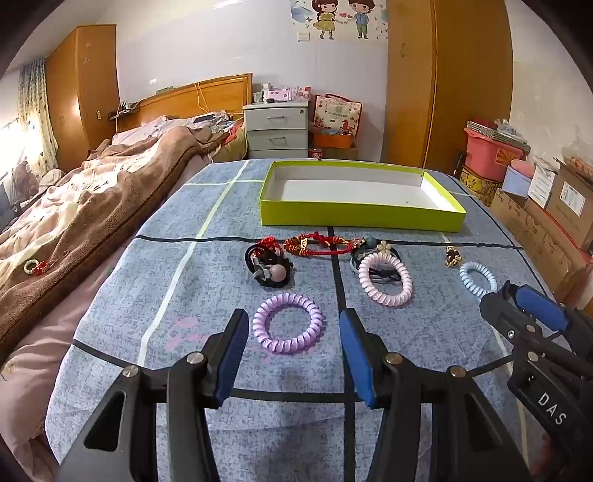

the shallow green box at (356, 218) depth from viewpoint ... 10 in
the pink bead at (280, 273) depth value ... 8 in
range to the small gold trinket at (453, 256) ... 8 in
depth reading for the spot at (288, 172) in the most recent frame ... 14 in
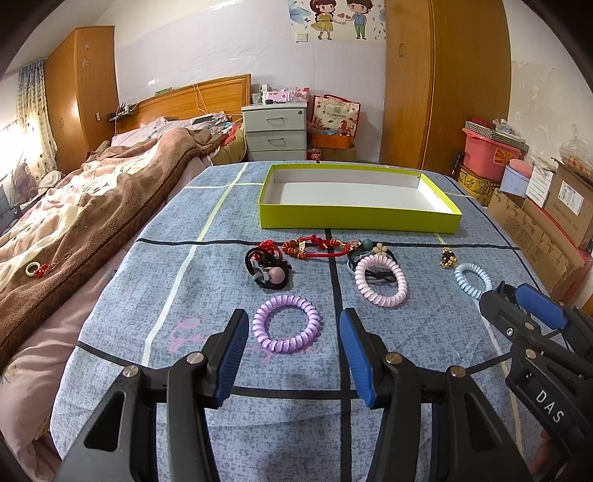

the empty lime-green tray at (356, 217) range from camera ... 10 in
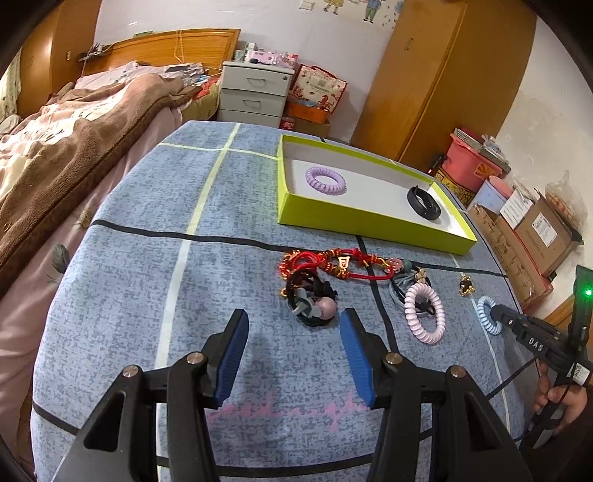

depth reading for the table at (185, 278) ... 6 in
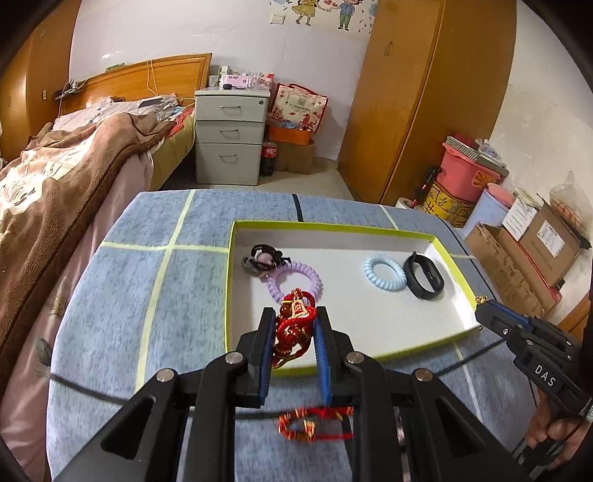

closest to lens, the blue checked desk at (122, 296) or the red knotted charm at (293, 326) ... the red knotted charm
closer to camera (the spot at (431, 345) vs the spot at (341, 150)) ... the spot at (431, 345)
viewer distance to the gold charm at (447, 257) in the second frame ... 9 in
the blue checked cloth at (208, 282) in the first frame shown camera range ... 8 in
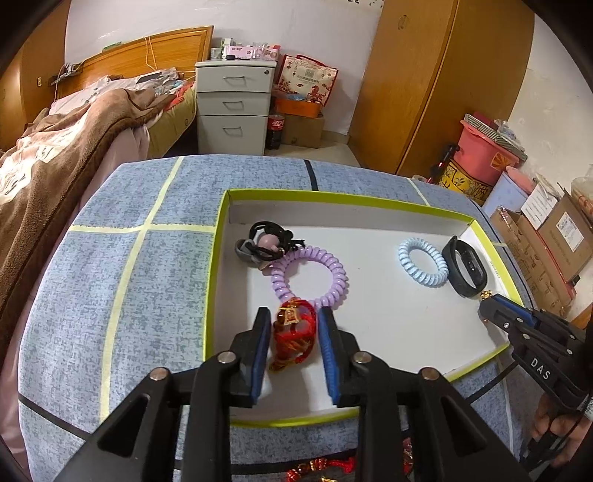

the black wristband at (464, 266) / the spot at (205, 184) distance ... 11 in
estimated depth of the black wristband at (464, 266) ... 8 in
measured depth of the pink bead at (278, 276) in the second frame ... 8 in
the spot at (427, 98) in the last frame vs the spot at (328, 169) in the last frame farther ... the spot at (427, 98) in the last frame
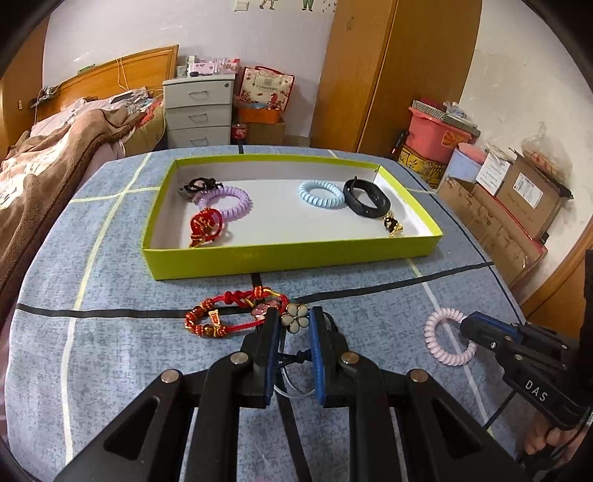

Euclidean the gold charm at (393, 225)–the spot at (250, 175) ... 7 in
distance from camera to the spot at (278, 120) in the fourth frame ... 51 in
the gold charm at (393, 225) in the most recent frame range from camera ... 9 in
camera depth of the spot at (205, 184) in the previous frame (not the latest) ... 8 in
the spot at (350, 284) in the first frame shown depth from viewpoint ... 8 in
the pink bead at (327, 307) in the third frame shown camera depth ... 6 in
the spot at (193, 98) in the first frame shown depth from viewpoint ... 55 in
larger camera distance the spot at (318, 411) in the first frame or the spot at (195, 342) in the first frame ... the spot at (195, 342) in the first frame
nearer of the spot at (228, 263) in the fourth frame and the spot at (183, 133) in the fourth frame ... the spot at (228, 263) in the fourth frame
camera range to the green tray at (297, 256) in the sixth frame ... 7 in
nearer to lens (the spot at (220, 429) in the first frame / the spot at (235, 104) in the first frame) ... the spot at (220, 429) in the first frame
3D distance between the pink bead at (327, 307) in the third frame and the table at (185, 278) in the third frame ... 4 in
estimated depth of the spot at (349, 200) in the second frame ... 13 in
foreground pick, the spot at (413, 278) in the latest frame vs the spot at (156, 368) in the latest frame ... the spot at (156, 368) in the latest frame
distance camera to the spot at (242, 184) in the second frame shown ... 15 in
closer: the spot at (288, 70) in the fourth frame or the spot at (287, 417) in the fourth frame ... the spot at (287, 417) in the fourth frame
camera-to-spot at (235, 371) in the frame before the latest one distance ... 3 in
